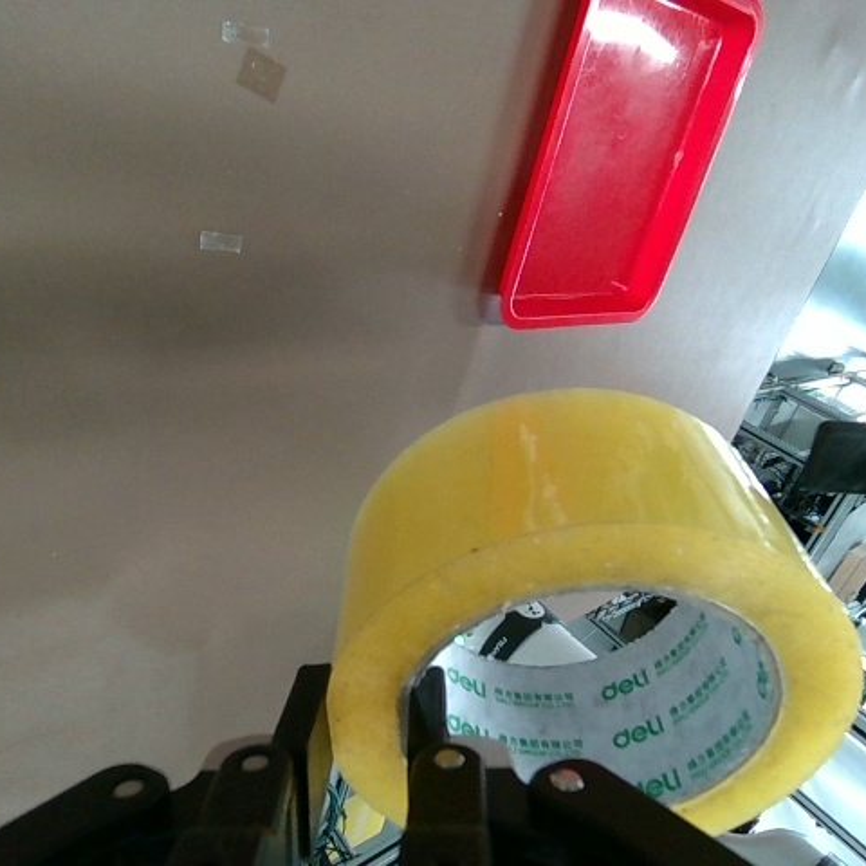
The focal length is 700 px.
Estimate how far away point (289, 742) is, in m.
0.127
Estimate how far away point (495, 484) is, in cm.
12.7
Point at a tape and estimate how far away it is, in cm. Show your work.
Location: (547, 495)
Edges: (343, 600), (846, 618)
Span in the image = √((846 - 343)² + (618 - 600)²) = 503 px
True span ≈ 9.4 cm
Depth = focal length · true span / span in the image = 700 · 9.4 / 503 = 13.1 cm
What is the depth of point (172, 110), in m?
0.433
